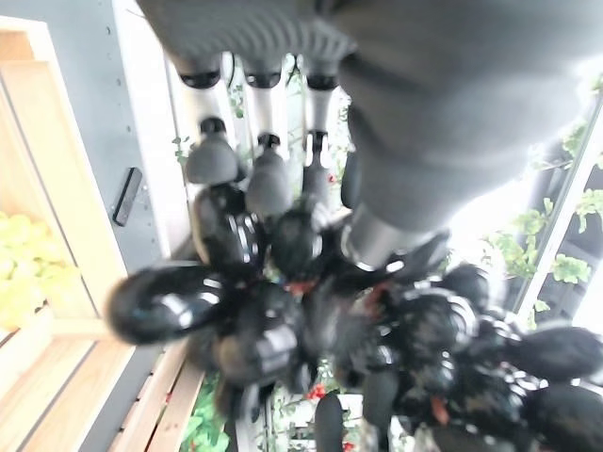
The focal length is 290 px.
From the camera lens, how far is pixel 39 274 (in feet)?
0.925

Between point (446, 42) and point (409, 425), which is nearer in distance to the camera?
point (446, 42)

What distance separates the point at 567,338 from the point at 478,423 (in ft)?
0.141

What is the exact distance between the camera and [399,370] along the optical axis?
11.8 centimetres

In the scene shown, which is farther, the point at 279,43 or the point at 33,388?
the point at 33,388

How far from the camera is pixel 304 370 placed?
0.397 ft

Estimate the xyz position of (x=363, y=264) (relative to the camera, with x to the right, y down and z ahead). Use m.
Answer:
(0.020, 0.008, 0.106)

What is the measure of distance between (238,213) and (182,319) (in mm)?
46

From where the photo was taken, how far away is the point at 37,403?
276 mm

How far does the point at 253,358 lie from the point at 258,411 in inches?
1.71

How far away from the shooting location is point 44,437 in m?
0.251

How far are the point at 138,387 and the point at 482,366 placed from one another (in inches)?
27.82

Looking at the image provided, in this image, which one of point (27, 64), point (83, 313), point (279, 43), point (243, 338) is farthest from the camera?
point (83, 313)

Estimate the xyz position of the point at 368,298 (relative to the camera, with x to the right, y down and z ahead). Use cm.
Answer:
(2.6, 2.4, 12.4)

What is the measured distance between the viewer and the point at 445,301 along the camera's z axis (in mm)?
114

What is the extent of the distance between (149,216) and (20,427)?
464 millimetres

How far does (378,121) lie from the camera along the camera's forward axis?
0.063 metres

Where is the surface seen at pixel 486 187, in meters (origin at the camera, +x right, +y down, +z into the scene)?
(0.038, -0.011, 0.062)

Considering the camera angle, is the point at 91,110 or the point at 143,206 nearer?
the point at 91,110

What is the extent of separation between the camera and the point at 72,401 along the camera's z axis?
0.283 metres

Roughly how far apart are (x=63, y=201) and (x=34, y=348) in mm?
169

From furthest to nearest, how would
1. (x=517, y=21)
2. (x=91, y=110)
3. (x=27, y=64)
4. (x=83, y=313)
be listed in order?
(x=91, y=110), (x=83, y=313), (x=27, y=64), (x=517, y=21)

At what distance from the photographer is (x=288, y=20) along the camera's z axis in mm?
72
